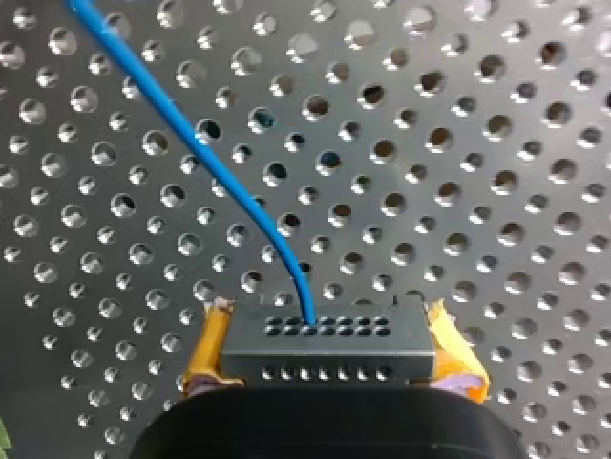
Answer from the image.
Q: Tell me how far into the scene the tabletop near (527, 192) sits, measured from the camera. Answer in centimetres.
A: 20.8 cm
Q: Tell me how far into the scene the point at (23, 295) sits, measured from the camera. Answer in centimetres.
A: 23.6 cm
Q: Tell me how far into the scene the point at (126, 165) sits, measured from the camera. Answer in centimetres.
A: 21.4 cm
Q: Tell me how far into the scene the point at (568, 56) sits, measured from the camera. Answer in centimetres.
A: 19.2 cm
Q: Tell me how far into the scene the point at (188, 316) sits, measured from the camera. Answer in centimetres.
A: 23.6 cm
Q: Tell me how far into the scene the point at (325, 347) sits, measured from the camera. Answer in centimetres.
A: 11.0 cm
